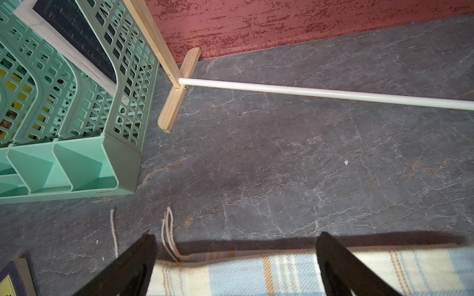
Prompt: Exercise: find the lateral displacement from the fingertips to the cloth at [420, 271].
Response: 21.5cm right.

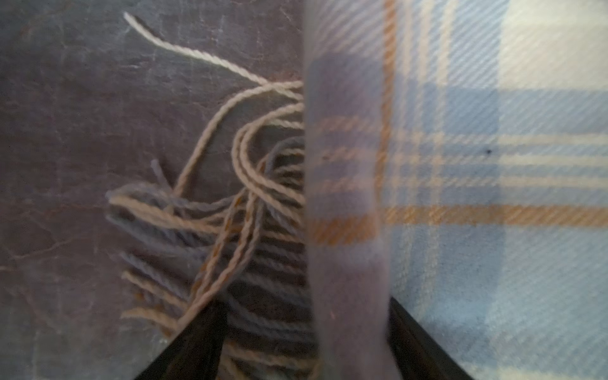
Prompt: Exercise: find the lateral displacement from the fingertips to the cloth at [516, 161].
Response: 8.2cm right.

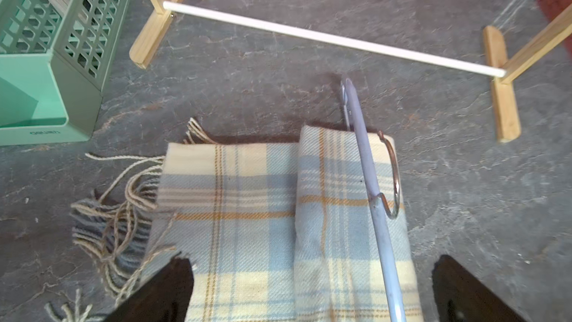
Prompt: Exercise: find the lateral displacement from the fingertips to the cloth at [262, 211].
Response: 5.9cm left.

